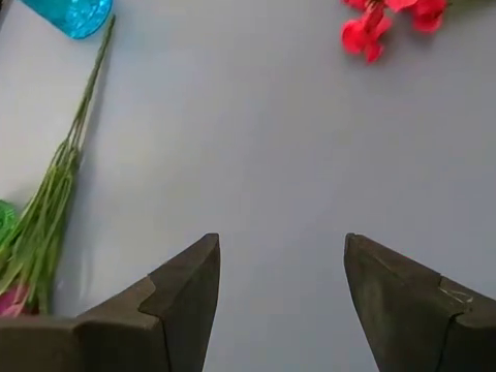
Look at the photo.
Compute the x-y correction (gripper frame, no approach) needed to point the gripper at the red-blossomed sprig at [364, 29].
Go 5.7 cm to the right and 7.8 cm up.
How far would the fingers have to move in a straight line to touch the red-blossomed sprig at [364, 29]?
16.0 cm away.
